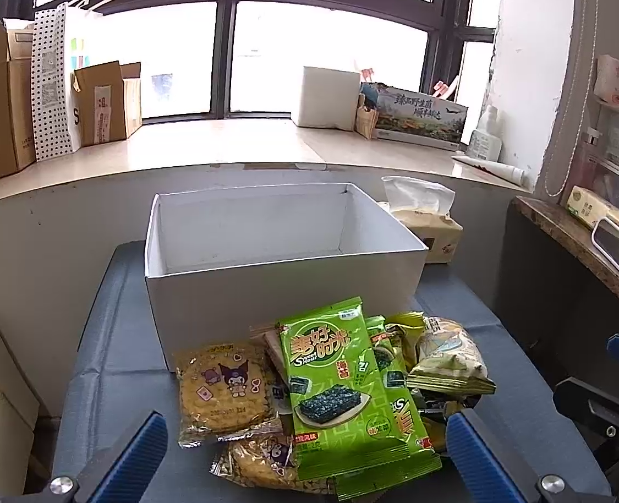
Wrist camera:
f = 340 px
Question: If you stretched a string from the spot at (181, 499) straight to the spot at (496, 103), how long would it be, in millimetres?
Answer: As the crow flies, the spot at (181, 499) to the spot at (496, 103) is 1084mm.

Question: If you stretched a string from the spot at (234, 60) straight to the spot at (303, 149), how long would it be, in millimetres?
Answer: As the crow flies, the spot at (234, 60) to the spot at (303, 149) is 540mm.

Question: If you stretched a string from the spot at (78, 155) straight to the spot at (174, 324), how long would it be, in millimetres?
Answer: As the crow flies, the spot at (78, 155) to the spot at (174, 324) is 596mm.

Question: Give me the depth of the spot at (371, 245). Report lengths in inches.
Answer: Measured from the camera, the spot at (371, 245) is 18.4in away.

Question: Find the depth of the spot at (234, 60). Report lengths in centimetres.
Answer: The spot at (234, 60) appears at a camera distance of 93.1cm.

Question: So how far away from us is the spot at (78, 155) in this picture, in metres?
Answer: From the viewpoint of this photo, the spot at (78, 155) is 0.618m away.

